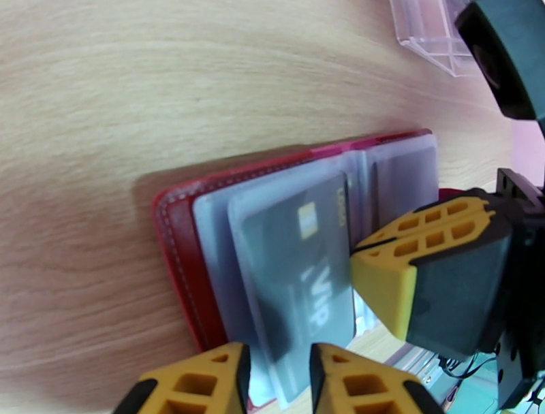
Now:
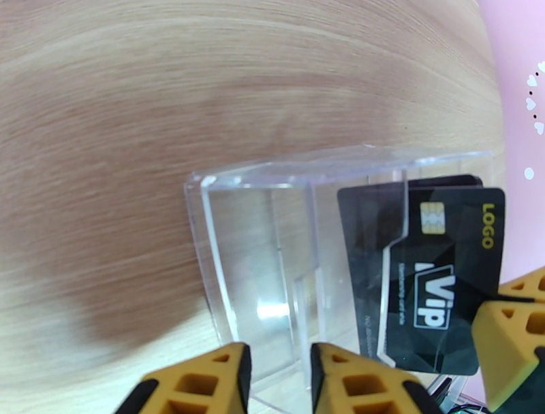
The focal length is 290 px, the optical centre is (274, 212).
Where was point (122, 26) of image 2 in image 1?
out of view
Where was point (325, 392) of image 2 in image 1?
on the gripper
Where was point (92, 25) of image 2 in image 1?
out of view
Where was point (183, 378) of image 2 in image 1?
on the gripper
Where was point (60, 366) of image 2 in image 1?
out of view
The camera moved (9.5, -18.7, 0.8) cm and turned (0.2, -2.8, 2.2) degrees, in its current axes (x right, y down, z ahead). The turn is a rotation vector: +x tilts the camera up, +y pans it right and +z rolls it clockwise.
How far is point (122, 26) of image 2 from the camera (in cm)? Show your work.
Match in image 1: out of view, so can't triangulate
Estimated depth ≈ 7.2 cm
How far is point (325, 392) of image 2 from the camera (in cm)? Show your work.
Match in image 1: it moves with the camera, so can't triangulate
Estimated depth ≈ 6.5 cm
